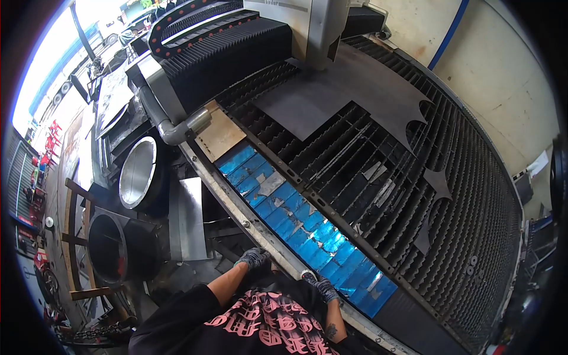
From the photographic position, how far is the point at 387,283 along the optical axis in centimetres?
68.2

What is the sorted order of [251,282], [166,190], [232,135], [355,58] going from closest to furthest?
[251,282] < [232,135] < [355,58] < [166,190]

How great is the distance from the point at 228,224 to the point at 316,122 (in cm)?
121.8

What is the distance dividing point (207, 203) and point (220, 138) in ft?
2.29

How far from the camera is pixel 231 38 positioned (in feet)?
2.46

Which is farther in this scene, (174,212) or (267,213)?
(174,212)

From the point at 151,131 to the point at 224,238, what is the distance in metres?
1.28

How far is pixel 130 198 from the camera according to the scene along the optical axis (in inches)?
46.77

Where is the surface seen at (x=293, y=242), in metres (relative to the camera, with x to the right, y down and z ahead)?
(0.031, 0.270, 0.759)

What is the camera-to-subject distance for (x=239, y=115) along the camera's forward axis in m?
1.01

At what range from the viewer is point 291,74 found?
1153mm

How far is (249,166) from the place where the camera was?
88.4 centimetres

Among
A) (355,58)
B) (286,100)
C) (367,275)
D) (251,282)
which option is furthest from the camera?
(355,58)

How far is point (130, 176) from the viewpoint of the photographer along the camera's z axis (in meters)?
1.24

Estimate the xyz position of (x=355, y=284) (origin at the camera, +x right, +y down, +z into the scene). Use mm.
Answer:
(312, 474, 690)

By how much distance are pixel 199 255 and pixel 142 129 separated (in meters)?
1.40

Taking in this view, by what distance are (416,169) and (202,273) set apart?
6.347 feet

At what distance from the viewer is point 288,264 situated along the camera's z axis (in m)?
0.71

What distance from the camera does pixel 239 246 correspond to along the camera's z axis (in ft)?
4.77

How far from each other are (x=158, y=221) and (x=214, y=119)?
131.3cm

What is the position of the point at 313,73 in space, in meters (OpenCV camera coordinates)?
(0.190, -0.757, 1.122)

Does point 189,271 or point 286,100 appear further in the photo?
point 189,271

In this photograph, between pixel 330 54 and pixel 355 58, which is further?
pixel 355 58
